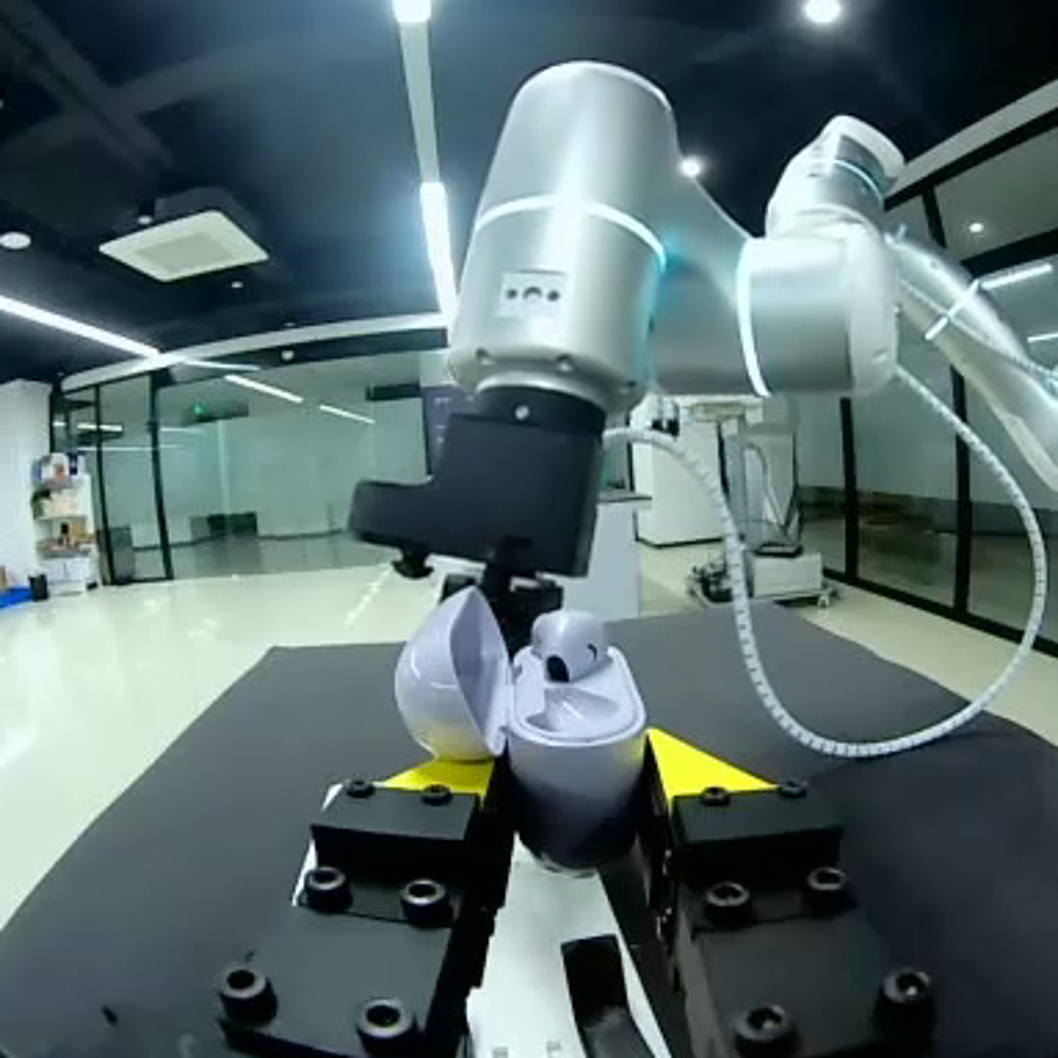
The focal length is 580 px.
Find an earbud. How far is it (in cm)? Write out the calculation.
Position in the image: (570, 645)
Opposite edges: (531, 646), (606, 646)
Span in the image = 606 − 531 = 75 px
Actual span ≈ 1.6 cm
Depth = focal length × actual span / span in the image = 580 × 1.6 / 75 = 12.4 cm
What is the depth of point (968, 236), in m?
2.25
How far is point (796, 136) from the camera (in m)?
2.55
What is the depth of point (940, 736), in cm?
34.7
